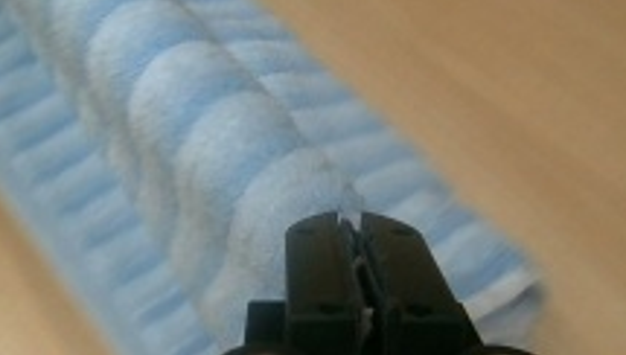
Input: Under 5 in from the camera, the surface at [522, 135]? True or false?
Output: false
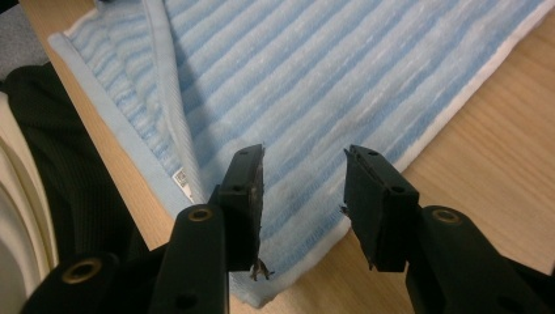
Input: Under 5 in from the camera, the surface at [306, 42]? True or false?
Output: false
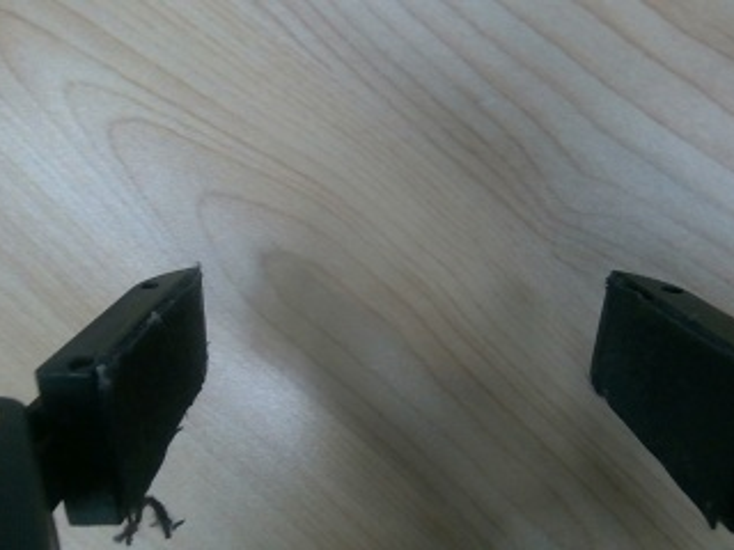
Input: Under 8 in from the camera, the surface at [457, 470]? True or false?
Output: true
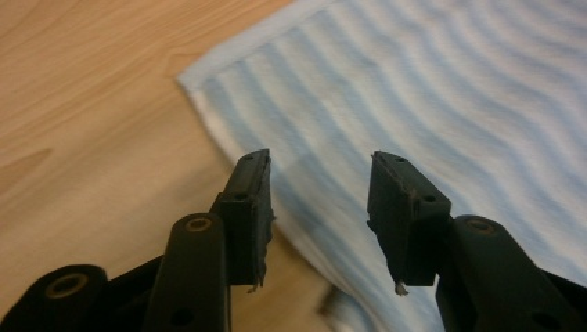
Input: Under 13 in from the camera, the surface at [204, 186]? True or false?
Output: true
